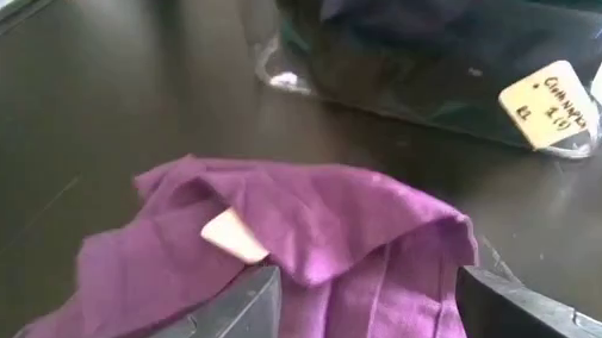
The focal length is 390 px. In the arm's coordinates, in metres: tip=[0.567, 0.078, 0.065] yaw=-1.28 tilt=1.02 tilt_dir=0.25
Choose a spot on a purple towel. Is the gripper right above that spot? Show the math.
Purple towel: at (308, 274)
Going straight down, the gripper lands at: (362, 317)
Offset right in the picture ≈ -0.019 m
Offset up in the picture ≈ 0.010 m
Picture right, in the arm's axes = (cos(yaw), sin(yaw)) = (cos(-1.28), sin(-1.28)) = (0.287, -0.958)
Picture up, in the arm's axes = (-sin(yaw), cos(yaw)) = (0.958, 0.287)
Move = offset right × picture right + offset up × picture up = -0.019 × (0.287, -0.958) + 0.010 × (0.958, 0.287) = (0.004, 0.021) m
New position = tip + move = (0.567, 0.078) + (0.004, 0.021) = (0.571, 0.099) m
Distance to move = √(0.004² + 0.021²) = 0.021 m
Lined up (within 0.02 m)? 0.021 ≥ 0.02, so no
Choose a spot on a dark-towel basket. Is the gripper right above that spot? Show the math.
Dark-towel basket: at (450, 60)
Going straight down, the gripper lands at: (362, 317)
Offset right in the picture ≈ 0.048 m
Offset up in the picture ≈ 0.135 m
Picture right, in the arm's axes = (cos(yaw), sin(yaw)) = (cos(-1.28), sin(-1.28)) = (0.287, -0.958)
Picture up, in the arm's axes = (-sin(yaw), cos(yaw)) = (0.958, 0.287)
Move = offset right × picture right + offset up × picture up = 0.048 × (0.287, -0.958) + 0.135 × (0.958, 0.287) = (0.143, -0.007) m
New position = tip + move = (0.567, 0.078) + (0.143, -0.007) = (0.710, 0.071) m
Distance to move = √(0.143² + (-0.007)²) = 0.143 m
Lined up (within 0.02 m)? 0.143 ≥ 0.02, so no
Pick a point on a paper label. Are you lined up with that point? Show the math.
Paper label: at (551, 100)
Going straight down, the gripper lands at: (362, 317)
Offset right in the picture ≈ 0.101 m
Offset up in the picture ≈ 0.118 m
Picture right, in the arm's axes = (cos(yaw), sin(yaw)) = (cos(-1.28), sin(-1.28)) = (0.287, -0.958)
Picture up, in the arm's axes = (-sin(yaw), cos(yaw)) = (0.958, 0.287)
Move = offset right × picture right + offset up × picture up = 0.101 × (0.287, -0.958) + 0.118 × (0.958, 0.287) = (0.142, -0.063) m
New position = tip + move = (0.567, 0.078) + (0.142, -0.063) = (0.709, 0.015) m
Distance to move = √(0.142² + (-0.063)²) = 0.155 m
Lined up (within 0.02 m)? 0.155 ≥ 0.02, so no
